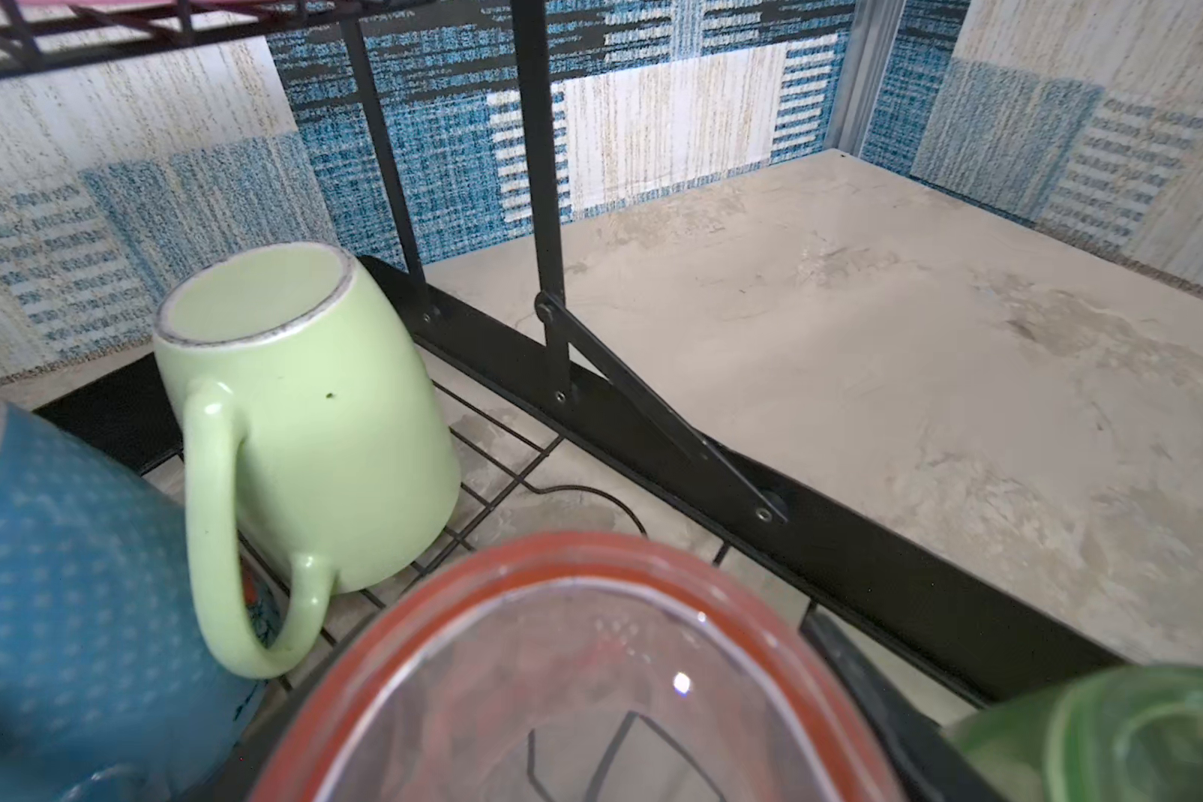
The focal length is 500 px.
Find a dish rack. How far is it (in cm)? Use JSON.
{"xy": [993, 650], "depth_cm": 16.0}
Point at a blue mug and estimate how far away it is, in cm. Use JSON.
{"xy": [73, 706], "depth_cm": 11.4}
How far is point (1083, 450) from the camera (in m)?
0.264
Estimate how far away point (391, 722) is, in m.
0.057
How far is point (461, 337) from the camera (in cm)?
27.4
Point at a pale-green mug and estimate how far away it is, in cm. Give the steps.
Location: (323, 466)
Edge pixels: (281, 245), (335, 592)
Apparent size = √((335 - 281)² + (592 - 245)²) = 351 px
Real size ≈ 11.4 cm
Depth = focal length × real size / apparent size = 500 × 11.4 / 351 = 16.2 cm
